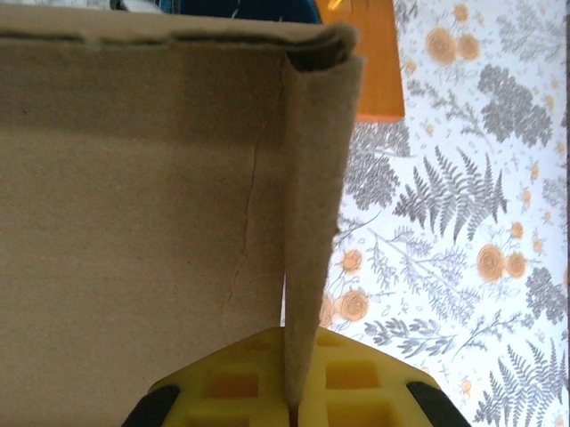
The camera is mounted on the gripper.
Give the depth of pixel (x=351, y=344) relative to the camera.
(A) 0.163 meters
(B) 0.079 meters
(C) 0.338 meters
(B)
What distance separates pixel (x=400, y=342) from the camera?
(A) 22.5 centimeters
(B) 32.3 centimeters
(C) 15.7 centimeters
(B)
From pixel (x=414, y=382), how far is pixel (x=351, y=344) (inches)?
0.7 inches.
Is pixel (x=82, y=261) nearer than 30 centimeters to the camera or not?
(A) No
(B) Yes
(B)
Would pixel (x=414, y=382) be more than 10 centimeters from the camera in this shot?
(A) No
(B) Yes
(A)
